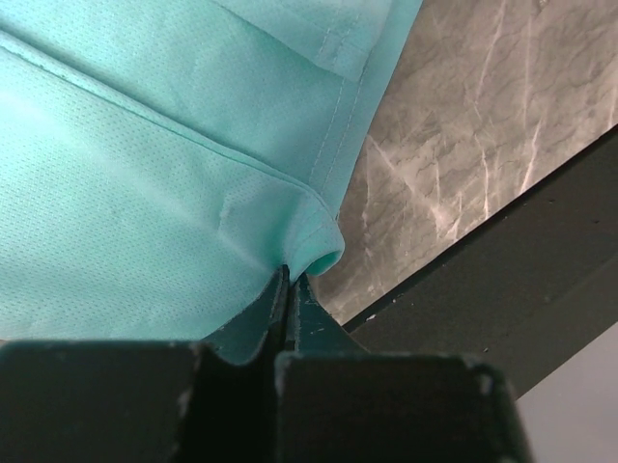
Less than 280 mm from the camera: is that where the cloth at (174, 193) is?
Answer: yes
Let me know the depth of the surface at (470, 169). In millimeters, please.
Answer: 163 mm
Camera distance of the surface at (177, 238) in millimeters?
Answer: 138 mm
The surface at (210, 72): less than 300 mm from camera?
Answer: yes
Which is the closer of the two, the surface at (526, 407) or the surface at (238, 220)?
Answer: the surface at (238, 220)
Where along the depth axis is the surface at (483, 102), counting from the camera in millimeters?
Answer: 154 mm
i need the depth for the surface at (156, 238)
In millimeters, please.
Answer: 136 mm
